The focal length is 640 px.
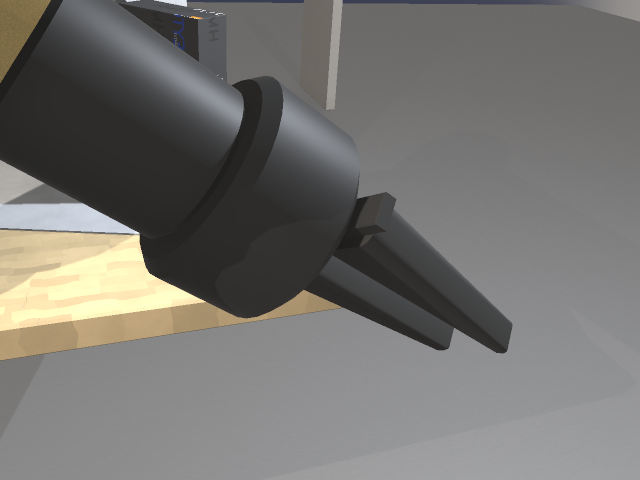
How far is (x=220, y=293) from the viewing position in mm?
221

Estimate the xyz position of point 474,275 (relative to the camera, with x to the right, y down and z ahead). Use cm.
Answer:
(40.4, 9.3, 168.4)

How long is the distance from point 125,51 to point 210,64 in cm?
38.9

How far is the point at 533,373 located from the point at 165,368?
0.761 metres

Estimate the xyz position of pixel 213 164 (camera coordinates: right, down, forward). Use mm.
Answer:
(-33, -24, 202)

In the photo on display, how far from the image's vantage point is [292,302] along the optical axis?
503 millimetres

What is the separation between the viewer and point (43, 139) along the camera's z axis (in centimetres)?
18.3

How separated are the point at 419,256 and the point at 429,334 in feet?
0.285

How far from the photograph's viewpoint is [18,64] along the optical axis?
0.565ft

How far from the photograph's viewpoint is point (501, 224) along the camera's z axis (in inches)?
76.94

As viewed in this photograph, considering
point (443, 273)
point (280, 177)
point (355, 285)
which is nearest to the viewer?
point (280, 177)

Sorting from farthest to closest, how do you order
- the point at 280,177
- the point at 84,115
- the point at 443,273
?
the point at 443,273, the point at 280,177, the point at 84,115

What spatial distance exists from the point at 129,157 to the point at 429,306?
0.135 m

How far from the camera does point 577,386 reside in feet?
4.348

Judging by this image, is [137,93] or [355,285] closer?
[137,93]

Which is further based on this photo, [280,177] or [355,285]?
[355,285]

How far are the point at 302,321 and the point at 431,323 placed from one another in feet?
3.791

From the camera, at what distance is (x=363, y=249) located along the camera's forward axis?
0.226 m

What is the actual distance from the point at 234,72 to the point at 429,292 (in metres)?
3.182

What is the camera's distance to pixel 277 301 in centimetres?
22.3

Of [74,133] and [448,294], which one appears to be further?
[448,294]

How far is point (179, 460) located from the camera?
1.095 metres

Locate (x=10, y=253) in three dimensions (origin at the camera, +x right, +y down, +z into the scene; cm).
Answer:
(-24.7, 1.1, 51.4)
